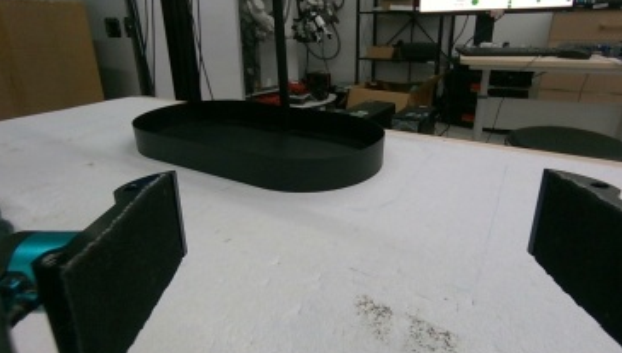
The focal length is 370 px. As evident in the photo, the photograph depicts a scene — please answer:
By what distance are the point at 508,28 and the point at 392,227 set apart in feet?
9.27

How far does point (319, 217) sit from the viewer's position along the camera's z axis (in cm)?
26.1

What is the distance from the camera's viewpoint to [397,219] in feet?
0.84

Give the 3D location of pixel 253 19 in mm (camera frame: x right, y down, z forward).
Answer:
(-404, -1094, 2566)

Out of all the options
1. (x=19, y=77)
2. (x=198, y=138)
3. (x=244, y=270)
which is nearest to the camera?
(x=244, y=270)

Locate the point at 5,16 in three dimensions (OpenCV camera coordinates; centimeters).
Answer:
(-103.2, -54.3, 125.1)

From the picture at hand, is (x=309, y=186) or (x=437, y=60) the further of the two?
(x=437, y=60)

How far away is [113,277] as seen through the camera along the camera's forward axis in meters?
0.06

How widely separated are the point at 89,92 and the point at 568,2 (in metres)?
1.93

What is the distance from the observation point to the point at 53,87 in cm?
139.2

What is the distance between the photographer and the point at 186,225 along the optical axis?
25.2cm

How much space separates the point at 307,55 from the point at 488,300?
10.886 feet

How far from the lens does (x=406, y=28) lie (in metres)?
2.97

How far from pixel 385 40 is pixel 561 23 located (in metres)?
1.36

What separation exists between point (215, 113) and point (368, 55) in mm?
2631

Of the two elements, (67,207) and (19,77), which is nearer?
(67,207)

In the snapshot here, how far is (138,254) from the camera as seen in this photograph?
0.07 meters

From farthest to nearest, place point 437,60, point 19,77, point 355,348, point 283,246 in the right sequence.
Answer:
point 437,60 → point 19,77 → point 283,246 → point 355,348

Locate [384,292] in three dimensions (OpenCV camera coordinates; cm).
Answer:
(3.7, 5.9, 18.8)

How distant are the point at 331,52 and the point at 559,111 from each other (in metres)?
1.91

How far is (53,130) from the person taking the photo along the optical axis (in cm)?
50.3

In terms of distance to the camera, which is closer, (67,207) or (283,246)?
(283,246)

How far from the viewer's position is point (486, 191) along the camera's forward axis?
0.960 ft
